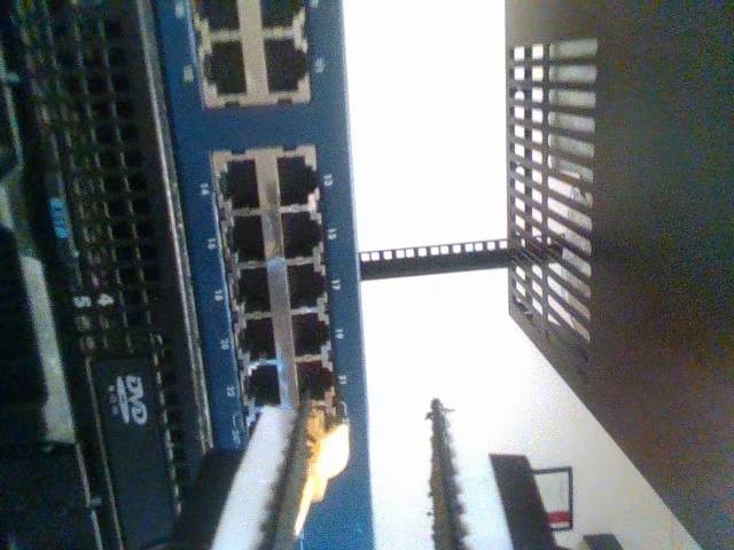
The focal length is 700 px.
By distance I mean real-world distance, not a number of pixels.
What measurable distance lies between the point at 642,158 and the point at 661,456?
150mm

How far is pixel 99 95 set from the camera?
6.27 inches

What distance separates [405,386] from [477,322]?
0.347 m

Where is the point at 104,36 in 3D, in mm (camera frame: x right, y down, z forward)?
(-60, -52, 156)

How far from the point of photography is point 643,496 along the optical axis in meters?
2.872

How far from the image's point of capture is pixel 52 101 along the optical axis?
15.8 cm

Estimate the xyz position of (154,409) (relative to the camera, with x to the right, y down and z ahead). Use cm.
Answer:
(-5.7, 3.6, 18.2)

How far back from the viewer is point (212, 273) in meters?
0.183

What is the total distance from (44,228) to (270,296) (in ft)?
0.186

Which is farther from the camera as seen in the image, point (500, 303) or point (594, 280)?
point (500, 303)

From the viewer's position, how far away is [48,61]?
0.155m

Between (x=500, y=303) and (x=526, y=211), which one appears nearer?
(x=526, y=211)

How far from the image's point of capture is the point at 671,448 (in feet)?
1.128

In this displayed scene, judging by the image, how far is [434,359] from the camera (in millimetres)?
2498

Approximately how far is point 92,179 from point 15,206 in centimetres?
1.8

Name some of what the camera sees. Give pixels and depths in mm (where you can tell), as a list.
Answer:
- blue network switch (345, 229): 184 mm
- cable (323, 453)

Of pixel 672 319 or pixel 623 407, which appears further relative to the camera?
pixel 623 407

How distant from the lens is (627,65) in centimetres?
35.3
